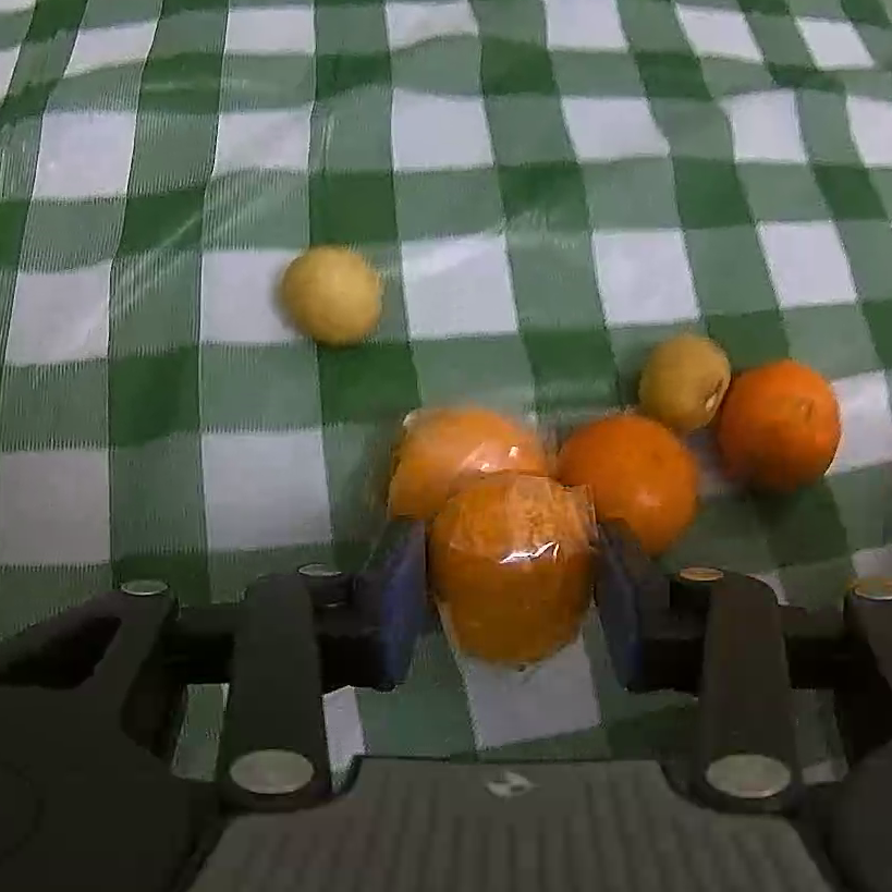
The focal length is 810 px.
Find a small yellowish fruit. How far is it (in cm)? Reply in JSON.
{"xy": [328, 289], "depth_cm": 21.2}
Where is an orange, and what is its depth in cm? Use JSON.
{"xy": [636, 476], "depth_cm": 19.6}
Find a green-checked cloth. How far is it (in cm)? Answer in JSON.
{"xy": [891, 3], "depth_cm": 35.2}
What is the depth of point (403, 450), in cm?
19.0
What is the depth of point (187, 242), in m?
0.227
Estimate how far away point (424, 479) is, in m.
0.184
